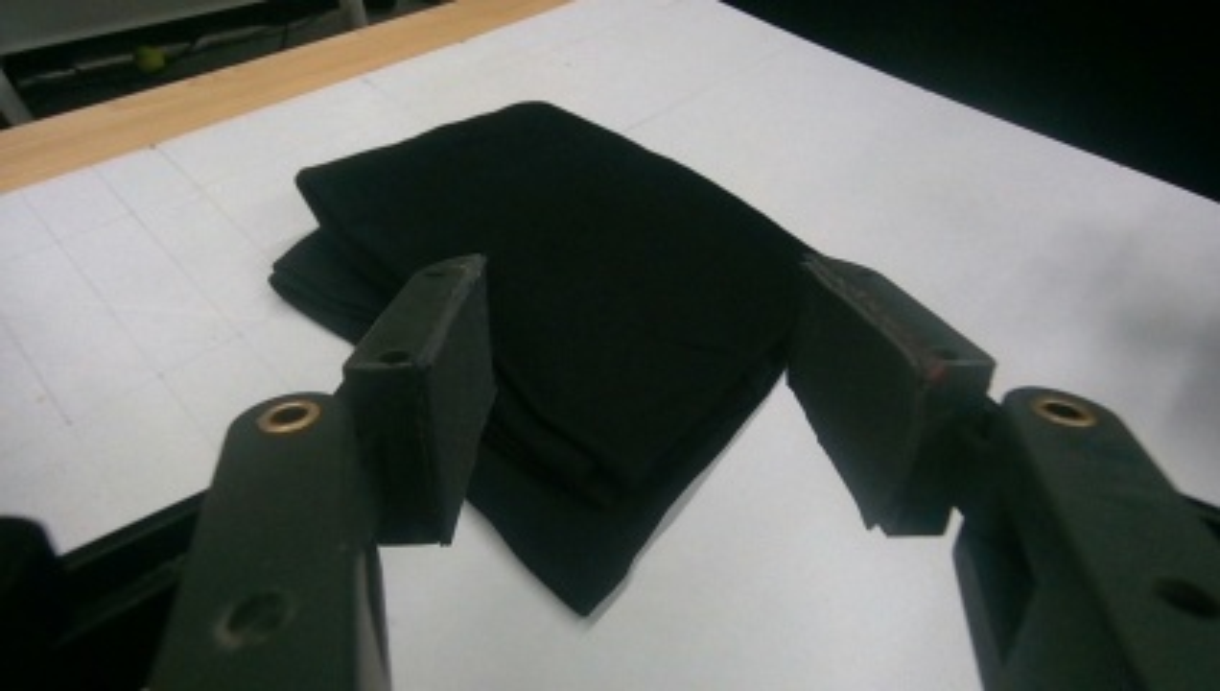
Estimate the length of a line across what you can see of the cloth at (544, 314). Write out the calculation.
Physical span ≈ 19.2 cm
Endpoints: (345, 158), (719, 451)
Apparent span = √((719 - 345)² + (451 - 158)²) = 475 px
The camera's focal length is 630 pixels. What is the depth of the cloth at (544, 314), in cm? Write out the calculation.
Distance from the camera = focal length × physical span / apparent span = 630 × 19.2 / 475 = 25.5 cm
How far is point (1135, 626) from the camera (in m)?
0.048
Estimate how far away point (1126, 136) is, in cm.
43.1
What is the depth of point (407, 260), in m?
0.240
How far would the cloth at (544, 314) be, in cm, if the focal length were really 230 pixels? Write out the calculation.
Distance from the camera = focal length × physical span / apparent span = 230 × 19.2 / 475 = 9.3 cm
